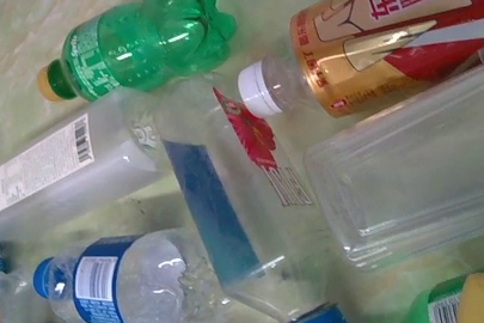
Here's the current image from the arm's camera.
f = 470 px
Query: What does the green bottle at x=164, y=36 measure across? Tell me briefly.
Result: The breadth of the green bottle at x=164, y=36 is about 5.7 cm.
